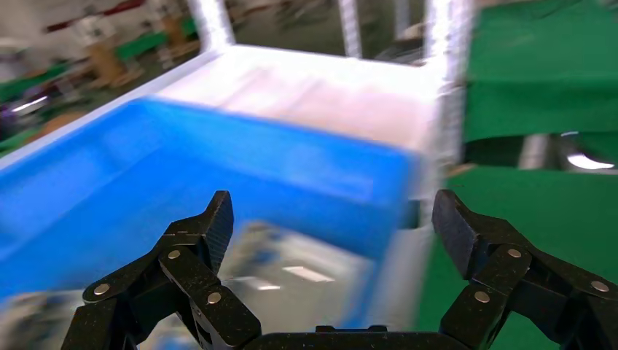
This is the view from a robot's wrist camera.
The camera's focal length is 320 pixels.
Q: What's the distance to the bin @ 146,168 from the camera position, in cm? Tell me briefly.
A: Depth: 50 cm.
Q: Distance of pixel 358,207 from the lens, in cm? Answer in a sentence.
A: It's roughly 39 cm from the lens.
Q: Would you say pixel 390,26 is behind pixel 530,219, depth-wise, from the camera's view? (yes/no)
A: yes
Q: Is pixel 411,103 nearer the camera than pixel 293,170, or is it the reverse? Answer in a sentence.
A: Pixel 293,170 is the nearer one.
